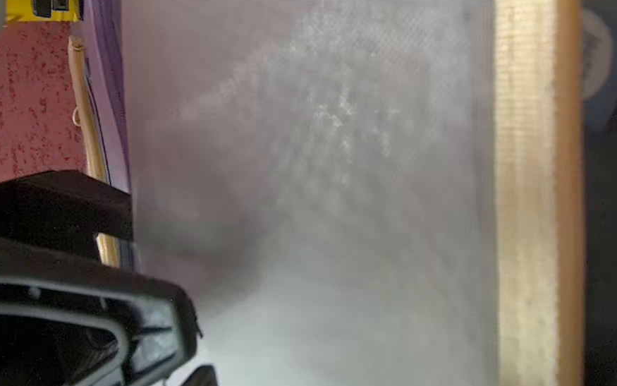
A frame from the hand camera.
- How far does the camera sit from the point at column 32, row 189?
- 159 millimeters
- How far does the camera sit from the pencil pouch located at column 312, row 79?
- 106 millimeters
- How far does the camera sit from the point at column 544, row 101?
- 70 millimeters
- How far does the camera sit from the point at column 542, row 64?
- 69 millimeters
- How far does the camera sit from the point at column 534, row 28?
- 69 millimeters
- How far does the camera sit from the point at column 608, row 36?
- 70 millimeters
